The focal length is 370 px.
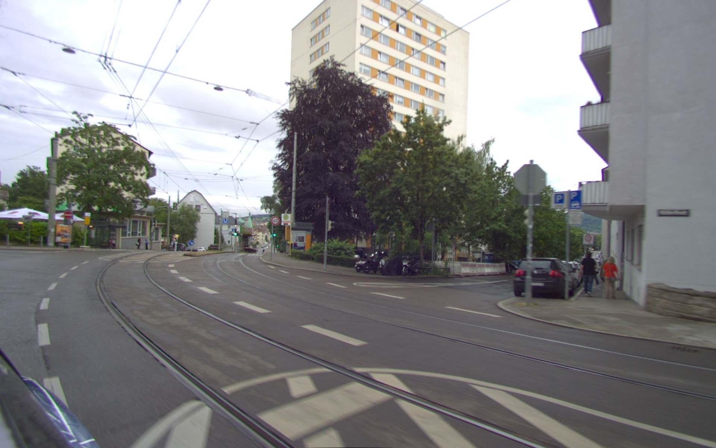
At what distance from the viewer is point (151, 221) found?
54.1 m

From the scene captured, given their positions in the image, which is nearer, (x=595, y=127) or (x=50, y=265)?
(x=595, y=127)

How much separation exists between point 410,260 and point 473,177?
629 cm

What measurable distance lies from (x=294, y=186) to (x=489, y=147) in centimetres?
3098

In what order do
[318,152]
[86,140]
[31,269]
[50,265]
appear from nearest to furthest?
[31,269] < [50,265] < [318,152] < [86,140]

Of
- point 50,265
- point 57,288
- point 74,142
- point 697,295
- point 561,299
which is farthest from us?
point 74,142

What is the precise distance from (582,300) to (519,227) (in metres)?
28.2

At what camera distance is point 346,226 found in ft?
124

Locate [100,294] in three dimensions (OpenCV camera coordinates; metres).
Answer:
(-6.10, 1.68, 9.00)

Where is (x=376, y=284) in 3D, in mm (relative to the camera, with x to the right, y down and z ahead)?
(943, 2344, 14496)

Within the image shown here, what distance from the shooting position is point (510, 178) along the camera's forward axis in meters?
35.7

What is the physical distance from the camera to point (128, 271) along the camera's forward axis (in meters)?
13.9

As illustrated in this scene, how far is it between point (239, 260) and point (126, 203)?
2664cm

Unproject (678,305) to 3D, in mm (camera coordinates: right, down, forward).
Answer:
(7351, 1821, 8387)

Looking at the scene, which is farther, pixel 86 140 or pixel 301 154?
pixel 86 140

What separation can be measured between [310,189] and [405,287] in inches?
993

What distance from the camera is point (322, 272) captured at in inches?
761

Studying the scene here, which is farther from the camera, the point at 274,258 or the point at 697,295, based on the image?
the point at 274,258

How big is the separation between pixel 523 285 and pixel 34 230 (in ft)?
121

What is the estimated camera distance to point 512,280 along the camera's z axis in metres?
14.1

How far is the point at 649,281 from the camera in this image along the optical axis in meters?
9.57

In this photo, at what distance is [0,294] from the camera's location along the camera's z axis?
8.32 metres

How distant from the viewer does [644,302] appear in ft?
34.7
